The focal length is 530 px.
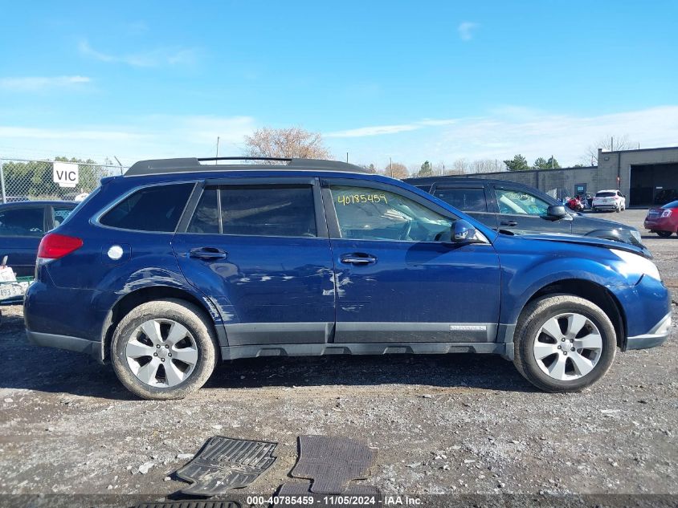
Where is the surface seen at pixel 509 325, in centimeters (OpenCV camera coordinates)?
(141, 59, 437)

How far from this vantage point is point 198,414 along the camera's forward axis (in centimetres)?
410

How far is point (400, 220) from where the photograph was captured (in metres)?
4.50

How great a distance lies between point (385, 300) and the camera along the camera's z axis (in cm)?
431

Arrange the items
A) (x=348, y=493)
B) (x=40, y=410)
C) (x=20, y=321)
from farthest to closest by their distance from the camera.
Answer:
(x=20, y=321) > (x=40, y=410) > (x=348, y=493)

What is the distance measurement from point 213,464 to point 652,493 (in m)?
2.58

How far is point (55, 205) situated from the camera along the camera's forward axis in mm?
8153

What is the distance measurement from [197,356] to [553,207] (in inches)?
241

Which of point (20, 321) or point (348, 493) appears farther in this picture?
point (20, 321)

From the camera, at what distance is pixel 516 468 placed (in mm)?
3253

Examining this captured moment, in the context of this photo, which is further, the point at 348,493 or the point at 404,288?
the point at 404,288

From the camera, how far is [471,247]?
4380 millimetres

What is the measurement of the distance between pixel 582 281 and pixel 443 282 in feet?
3.94

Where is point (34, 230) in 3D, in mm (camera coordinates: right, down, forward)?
(-4539, -348, 7887)

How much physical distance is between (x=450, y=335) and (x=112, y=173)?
12.2 meters

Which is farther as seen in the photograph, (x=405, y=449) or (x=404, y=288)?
(x=404, y=288)

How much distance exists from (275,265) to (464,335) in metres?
1.67

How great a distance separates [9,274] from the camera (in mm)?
6524

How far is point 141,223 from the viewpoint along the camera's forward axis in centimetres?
440

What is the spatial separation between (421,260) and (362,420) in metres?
1.34

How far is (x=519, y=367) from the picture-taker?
14.5ft

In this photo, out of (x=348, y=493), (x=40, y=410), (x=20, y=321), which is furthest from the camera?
(x=20, y=321)

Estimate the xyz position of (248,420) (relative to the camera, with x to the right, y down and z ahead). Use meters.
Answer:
(-0.68, 1.26, 3.97)
